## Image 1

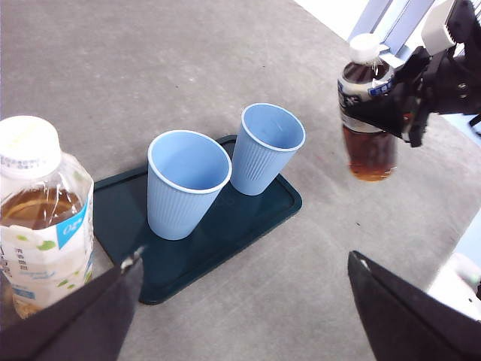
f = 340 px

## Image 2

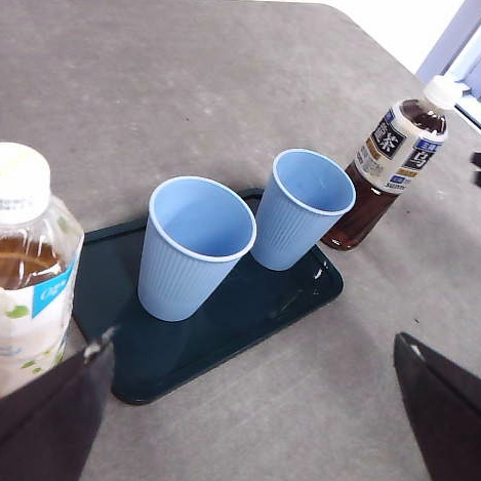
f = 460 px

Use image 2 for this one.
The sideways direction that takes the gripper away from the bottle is right.
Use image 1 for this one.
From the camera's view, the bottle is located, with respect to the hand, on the right.
